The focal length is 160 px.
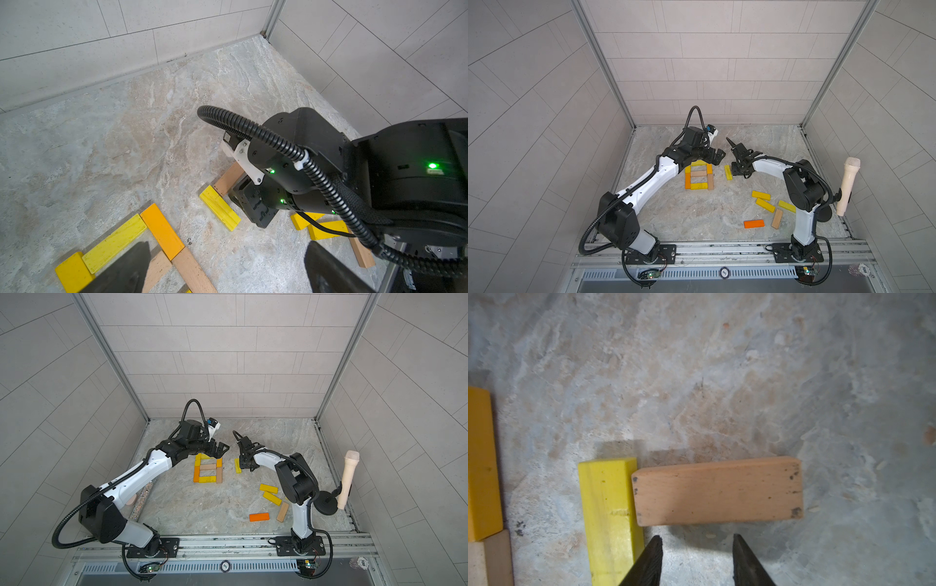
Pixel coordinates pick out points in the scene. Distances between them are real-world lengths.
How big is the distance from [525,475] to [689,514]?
4.80 inches

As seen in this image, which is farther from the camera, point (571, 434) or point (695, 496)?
point (571, 434)

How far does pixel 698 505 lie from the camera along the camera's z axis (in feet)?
0.30

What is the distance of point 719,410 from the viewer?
9.9 cm

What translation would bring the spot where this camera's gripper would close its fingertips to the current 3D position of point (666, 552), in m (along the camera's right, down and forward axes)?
(-0.020, 0.015, 0.015)

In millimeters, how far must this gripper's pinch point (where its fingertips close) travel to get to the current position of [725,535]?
22

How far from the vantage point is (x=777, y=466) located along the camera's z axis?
0.08 metres

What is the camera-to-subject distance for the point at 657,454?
10.5cm

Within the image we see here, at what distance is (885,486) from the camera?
93 mm

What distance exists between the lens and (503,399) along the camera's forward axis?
0.11 metres

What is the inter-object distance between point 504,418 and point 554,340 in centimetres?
6.4

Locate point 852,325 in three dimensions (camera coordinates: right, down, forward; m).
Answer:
(0.085, -0.061, 0.088)

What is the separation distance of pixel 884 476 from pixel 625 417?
0.511 ft

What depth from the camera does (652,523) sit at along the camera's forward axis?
9.4 cm

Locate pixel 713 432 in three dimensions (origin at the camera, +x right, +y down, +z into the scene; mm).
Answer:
(12, -9, 101)

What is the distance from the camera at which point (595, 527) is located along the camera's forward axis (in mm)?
97

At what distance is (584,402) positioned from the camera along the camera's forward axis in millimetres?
108

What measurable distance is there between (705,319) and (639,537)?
13.0 cm

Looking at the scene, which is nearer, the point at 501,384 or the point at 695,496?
the point at 695,496

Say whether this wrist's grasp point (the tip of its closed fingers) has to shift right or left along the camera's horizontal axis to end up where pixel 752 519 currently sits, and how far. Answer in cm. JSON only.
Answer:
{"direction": "right", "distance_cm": 3.0}

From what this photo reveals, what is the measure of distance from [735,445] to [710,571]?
0.08 metres

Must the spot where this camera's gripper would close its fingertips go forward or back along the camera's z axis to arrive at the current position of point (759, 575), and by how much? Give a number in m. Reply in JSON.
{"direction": "back", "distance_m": 0.030}

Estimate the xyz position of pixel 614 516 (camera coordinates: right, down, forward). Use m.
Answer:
(-0.047, 0.037, 0.096)

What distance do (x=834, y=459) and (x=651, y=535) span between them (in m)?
0.12
